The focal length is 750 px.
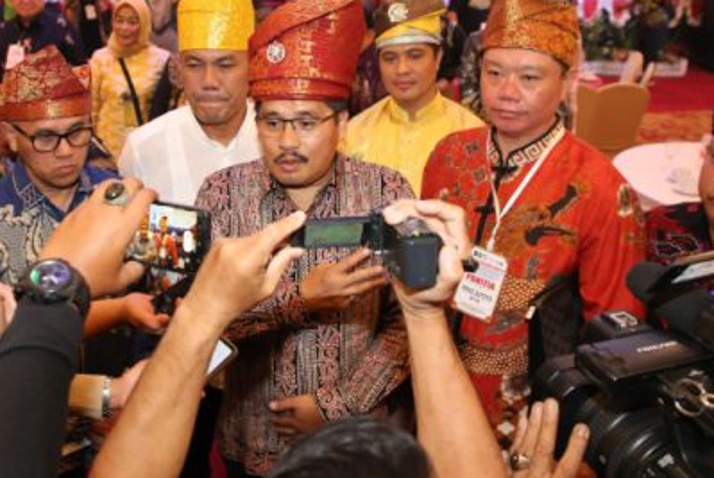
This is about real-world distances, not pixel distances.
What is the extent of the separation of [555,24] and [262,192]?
978 millimetres

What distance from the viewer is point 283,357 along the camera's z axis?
1772 millimetres

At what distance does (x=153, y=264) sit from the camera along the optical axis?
117 cm

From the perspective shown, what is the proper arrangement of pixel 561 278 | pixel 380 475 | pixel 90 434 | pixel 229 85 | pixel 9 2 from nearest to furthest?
pixel 380 475 → pixel 90 434 → pixel 561 278 → pixel 229 85 → pixel 9 2

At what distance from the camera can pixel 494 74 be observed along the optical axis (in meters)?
2.17

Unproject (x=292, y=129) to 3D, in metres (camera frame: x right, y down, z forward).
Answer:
(-0.15, -0.26, 1.74)

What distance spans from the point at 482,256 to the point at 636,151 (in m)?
3.00

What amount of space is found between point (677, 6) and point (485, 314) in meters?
11.2

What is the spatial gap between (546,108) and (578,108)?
321 cm

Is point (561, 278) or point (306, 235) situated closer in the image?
point (306, 235)

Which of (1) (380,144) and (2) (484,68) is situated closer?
(2) (484,68)

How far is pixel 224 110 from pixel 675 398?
181 cm

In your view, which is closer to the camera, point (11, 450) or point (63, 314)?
point (11, 450)

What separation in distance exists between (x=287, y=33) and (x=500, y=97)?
0.70m

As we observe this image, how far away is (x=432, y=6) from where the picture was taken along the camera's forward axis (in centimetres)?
284

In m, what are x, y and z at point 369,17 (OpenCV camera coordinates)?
(0.11, -1.96, 6.57)

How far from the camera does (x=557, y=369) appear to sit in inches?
51.6

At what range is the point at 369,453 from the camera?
0.68m

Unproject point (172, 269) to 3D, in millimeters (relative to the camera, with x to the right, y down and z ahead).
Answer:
(-295, 49, 1188)

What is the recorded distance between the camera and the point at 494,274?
1.87 metres

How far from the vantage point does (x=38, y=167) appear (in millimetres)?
1953

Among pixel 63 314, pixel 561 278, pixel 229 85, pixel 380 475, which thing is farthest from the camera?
pixel 229 85

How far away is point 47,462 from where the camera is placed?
704 millimetres
